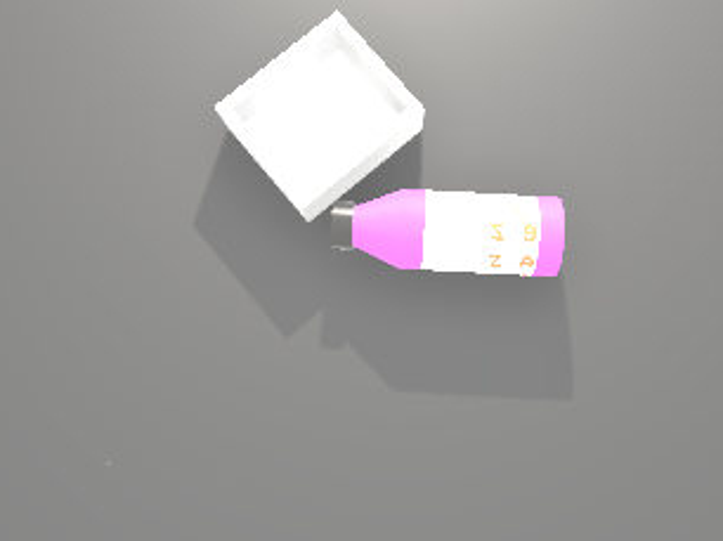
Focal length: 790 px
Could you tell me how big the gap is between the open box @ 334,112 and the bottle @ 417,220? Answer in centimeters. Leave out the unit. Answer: 0.6
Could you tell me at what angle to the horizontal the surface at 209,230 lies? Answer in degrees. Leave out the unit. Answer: 0
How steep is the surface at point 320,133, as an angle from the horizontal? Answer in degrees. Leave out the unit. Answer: 0
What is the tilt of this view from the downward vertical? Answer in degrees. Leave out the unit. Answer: 8
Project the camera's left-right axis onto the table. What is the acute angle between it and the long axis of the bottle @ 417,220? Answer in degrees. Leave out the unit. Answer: 3
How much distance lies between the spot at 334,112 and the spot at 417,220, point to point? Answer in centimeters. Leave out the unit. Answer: 10.8
